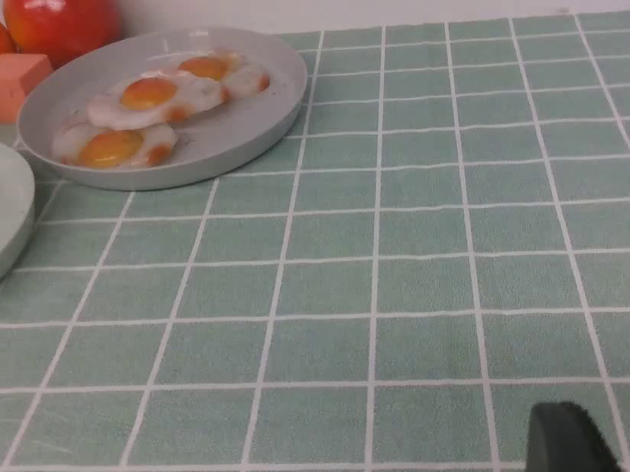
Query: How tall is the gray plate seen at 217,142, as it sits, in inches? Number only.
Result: 0.9
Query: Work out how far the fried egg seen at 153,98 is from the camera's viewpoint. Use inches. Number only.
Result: 18.3
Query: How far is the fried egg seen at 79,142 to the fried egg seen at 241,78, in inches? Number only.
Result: 4.8
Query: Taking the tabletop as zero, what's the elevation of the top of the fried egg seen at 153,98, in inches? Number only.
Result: 0.9
